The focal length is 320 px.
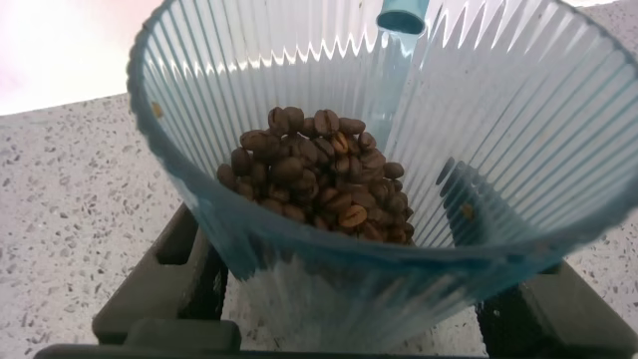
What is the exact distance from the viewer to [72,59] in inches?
6.94

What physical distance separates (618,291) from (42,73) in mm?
326

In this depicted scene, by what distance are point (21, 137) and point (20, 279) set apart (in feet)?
0.281

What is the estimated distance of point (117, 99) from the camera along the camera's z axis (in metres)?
0.200

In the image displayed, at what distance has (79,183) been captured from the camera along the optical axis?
0.169 meters

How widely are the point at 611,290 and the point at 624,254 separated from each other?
25 mm

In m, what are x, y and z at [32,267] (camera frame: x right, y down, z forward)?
(-0.130, 0.039, 0.147)

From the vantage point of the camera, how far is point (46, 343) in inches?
5.17

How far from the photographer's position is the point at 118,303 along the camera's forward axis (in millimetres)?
68

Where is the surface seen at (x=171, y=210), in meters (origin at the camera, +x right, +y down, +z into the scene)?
(-0.074, 0.014, 0.165)

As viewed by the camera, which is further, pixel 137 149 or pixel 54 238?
pixel 137 149

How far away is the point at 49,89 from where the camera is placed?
0.187 meters

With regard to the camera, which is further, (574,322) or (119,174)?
(119,174)

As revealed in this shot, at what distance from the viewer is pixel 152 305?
6.8 centimetres

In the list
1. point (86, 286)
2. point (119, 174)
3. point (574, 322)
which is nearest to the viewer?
point (574, 322)

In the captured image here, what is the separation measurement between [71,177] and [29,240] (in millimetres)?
36

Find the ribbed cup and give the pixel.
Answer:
(298, 289)

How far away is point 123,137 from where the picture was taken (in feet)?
0.611
